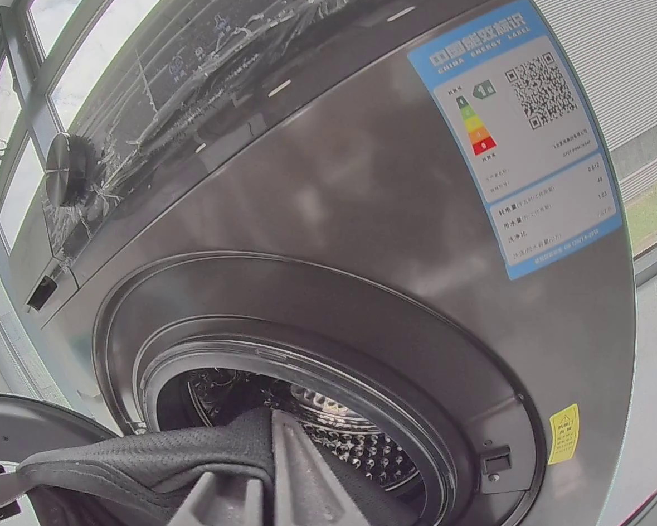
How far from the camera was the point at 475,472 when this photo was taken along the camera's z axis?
0.184m

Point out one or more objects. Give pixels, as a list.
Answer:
- garment (148, 465)

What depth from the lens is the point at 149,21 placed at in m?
0.125

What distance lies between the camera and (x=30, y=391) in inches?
71.35

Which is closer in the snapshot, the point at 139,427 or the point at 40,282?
the point at 40,282

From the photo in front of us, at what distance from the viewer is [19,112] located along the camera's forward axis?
37.25 inches

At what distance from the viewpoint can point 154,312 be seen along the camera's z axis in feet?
0.678

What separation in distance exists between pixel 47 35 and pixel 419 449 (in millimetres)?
2164

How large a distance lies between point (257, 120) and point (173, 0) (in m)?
0.103

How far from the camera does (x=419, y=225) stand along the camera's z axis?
0.444ft

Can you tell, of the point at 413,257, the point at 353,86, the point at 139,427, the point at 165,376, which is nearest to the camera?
the point at 353,86

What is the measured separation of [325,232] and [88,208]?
0.180m

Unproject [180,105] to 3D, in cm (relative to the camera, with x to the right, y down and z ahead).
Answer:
(-7.6, -8.6, 12.9)

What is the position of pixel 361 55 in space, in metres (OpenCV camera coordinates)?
(0.019, -0.091, 0.114)

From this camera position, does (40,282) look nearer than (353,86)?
No

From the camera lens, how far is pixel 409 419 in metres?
0.177

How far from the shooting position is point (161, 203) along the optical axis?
0.158 m

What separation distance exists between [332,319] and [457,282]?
7.1 cm
